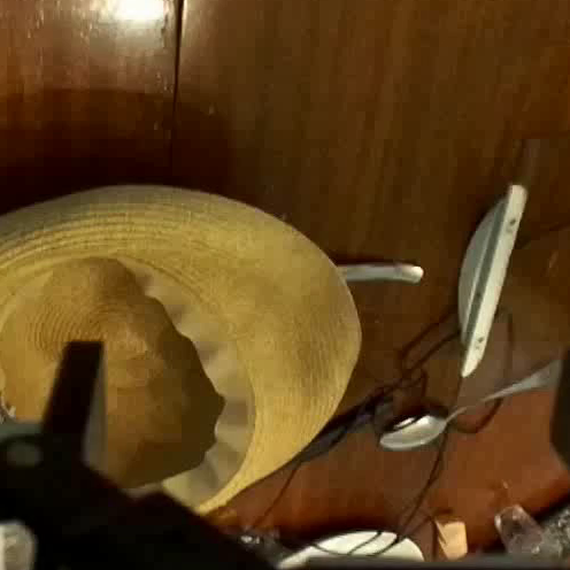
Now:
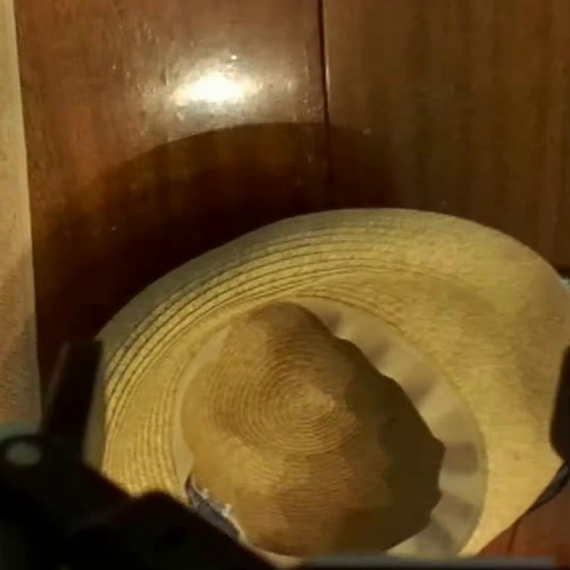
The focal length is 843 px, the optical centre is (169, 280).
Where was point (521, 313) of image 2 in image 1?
[305, 298]
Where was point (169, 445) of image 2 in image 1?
out of view
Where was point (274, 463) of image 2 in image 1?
hidden
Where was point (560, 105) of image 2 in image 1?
[387, 116]
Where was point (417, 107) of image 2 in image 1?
[259, 97]
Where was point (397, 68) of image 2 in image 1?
[245, 60]
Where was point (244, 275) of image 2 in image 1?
[62, 231]
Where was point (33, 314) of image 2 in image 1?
out of view
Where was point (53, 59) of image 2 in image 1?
out of view
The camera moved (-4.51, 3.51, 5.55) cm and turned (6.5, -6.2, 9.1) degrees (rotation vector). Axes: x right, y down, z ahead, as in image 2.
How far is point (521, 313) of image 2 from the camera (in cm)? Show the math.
In image 1: (305, 298)
Lens distortion: small
Corrected for the turn = (305, 298) rotated by (-6.5, 6.2, -9.1) degrees = (411, 366)
Shift in x = 411 - 521 = -110 px
Pixels from centre = 411 - 169 = 242 px
Depth = (focal length * move right - pixels from centre * move ahead) / shift = (843 * (-4.51) - 242 * 5.55) / (-110) = (-3801.93 - 1343.1) / (-110) = -5145.03 / (-110) = 46.8 cm
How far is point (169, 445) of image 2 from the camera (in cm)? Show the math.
In image 1: out of view, so can't triangulate
Depth: about 47.7 cm
